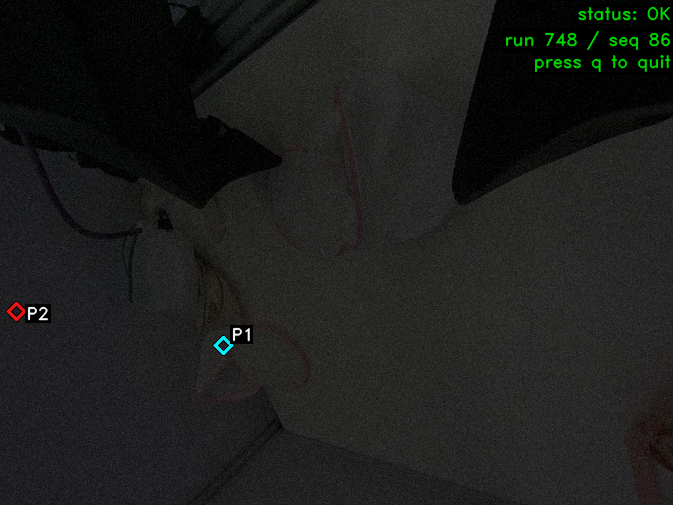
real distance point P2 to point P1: 34.9 centimeters
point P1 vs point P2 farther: point P1
